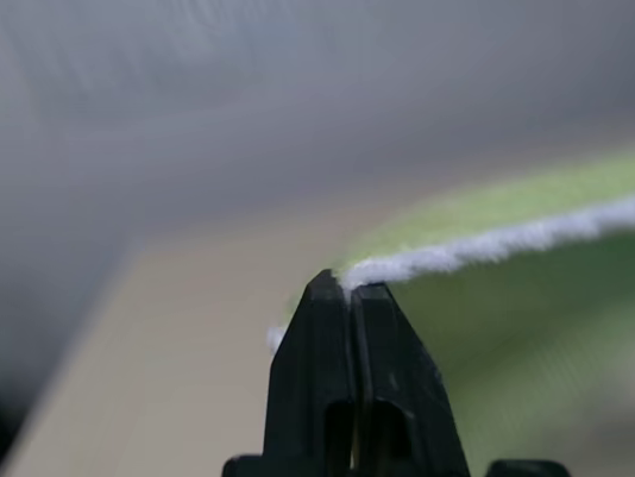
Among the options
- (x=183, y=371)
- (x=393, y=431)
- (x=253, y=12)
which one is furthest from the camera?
(x=253, y=12)

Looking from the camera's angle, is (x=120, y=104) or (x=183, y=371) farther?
(x=120, y=104)

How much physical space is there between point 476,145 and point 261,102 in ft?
1.273

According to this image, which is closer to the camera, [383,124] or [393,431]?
[393,431]

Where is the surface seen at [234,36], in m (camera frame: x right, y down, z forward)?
(-0.130, -0.317, 0.730)

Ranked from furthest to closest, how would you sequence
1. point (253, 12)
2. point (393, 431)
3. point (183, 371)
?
point (253, 12) > point (183, 371) > point (393, 431)

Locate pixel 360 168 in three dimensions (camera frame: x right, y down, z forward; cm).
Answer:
(7.7, -12.6, 85.3)

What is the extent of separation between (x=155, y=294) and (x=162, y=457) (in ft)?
1.022

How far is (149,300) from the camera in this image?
663mm

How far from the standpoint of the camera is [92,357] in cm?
55.8

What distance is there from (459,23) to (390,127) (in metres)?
0.193

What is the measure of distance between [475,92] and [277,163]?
0.358 metres

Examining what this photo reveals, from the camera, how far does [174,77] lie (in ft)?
2.475

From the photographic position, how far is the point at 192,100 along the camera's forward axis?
775 mm

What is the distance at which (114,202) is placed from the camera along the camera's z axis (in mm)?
858

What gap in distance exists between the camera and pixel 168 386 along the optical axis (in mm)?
485

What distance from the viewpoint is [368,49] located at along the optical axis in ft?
2.480

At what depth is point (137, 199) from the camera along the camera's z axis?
2.808 feet

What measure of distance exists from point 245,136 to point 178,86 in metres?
0.135

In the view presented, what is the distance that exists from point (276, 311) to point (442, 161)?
1.499ft

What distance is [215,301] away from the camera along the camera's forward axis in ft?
2.048

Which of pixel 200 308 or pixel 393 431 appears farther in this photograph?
pixel 200 308

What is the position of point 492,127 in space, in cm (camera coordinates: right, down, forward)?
(30.7, -19.4, 83.7)
